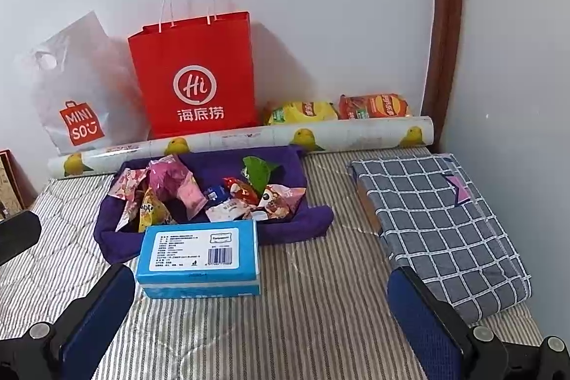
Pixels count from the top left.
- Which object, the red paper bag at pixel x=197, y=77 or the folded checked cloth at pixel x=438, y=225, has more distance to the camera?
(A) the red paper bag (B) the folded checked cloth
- (A)
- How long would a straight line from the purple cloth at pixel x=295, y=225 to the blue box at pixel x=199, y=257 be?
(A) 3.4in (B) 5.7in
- (B)
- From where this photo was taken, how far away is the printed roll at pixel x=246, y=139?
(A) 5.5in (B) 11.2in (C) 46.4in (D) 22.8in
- (D)
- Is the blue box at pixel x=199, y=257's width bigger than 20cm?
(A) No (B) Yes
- (A)
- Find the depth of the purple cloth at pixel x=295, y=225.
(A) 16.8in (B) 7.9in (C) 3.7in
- (A)
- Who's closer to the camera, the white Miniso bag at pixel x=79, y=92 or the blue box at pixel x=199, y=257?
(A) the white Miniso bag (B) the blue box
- (B)
